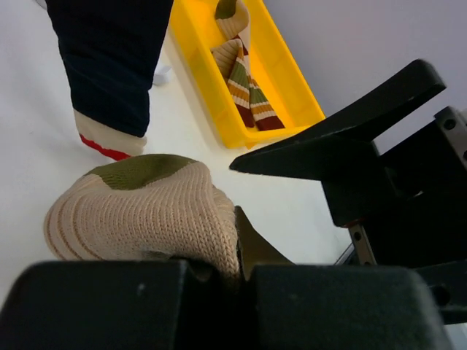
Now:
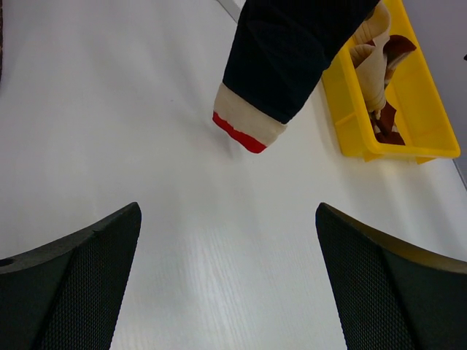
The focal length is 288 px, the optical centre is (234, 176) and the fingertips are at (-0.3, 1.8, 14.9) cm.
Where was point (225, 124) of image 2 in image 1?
[93, 143]
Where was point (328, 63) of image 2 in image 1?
[149, 83]
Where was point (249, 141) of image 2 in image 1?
[120, 155]
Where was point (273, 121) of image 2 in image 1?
[130, 136]
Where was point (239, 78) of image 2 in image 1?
[86, 103]
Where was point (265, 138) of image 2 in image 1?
[133, 151]
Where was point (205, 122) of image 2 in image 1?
[77, 144]
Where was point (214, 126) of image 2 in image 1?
[86, 147]
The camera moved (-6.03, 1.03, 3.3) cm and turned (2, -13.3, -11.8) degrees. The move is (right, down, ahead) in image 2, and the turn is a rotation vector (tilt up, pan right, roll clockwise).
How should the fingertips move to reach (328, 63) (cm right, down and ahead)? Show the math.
In image 1: (149, 83)
Lens distortion: small
Corrected for the turn = (149, 83) rotated by (-2, 13.3, 11.8) degrees = (237, 89)
Disparity in x = 237 - 328 = -91 px
Pixels from centre = 237 - 234 = 3 px
Depth = (focal length * move right - pixels from centre * move ahead) / disparity = (288 * (-6.03) - 3 * 3.3) / (-91) = (-1736.64 - 9.9) / (-91) = -1746.54 / (-91) = 19.2 cm
Right of the camera: about 6.4 cm
Down from the camera: about -7.7 cm
From the fingertips = (right, down, depth) - fingertips = (6.4, -7.7, 19.2) - (-0.3, 1.8, 14.9) = (6.7, -9.5, 4.3) cm
Would closing now pinch that exact spot? no
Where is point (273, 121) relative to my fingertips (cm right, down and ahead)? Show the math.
In image 1: (130, 136)
Lens distortion: small
Corrected for the turn = (130, 136) rotated by (-2, 13.3, 11.8) degrees = (209, 135)
Disparity in x = 209 - 273 = -64 px
Pixels from centre = 209 - 234 = -25 px
Depth = (focal length * move right - pixels from centre * move ahead) / disparity = (288 * (-6.03) - (-25) * 3.3) / (-64) = (-1736.64 - (-82.5)) / (-64) = -1654.14 / (-64) = 25.8 cm
Right of the camera = (x - centre x) * depth / focal length = (273 - 234) * 25.8 / 288 = 3.5 cm
Down from the camera = (y - centre y) * depth / focal length = (121 - 176) * 25.8 / 288 = -4.9 cm
From the fingertips = (right, down, depth) - fingertips = (3.5, -4.9, 25.8) - (-0.3, 1.8, 14.9) = (3.8, -6.7, 10.9) cm
Would closing now pinch that exact spot? no
